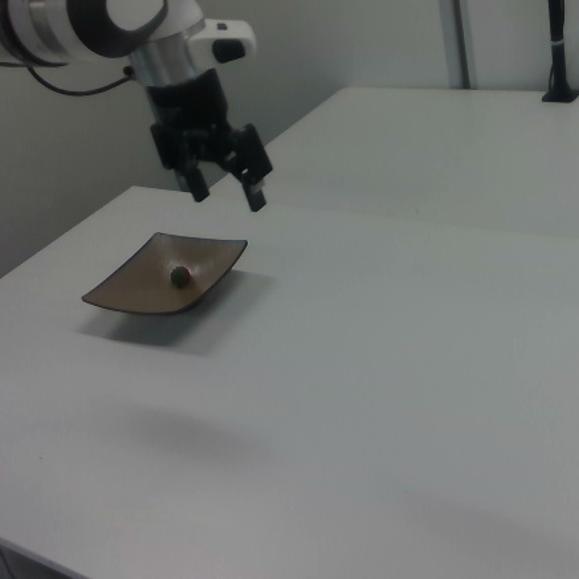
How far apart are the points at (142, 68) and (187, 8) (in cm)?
7.6
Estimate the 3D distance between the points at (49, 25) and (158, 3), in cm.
9.9
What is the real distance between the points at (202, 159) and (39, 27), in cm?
24.2
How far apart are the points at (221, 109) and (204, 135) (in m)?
0.037
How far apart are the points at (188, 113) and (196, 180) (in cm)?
13.1
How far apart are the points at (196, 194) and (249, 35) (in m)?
0.222
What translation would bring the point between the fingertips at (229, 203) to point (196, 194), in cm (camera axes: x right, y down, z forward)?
-4.2, -1.2, 1.2
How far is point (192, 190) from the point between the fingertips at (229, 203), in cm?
4.9
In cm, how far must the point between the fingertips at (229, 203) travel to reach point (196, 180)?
5.1
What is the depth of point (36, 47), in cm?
73.2
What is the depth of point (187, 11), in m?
0.808
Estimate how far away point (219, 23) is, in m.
0.852
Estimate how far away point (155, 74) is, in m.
0.820
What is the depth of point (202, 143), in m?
0.884
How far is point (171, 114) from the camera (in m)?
0.854
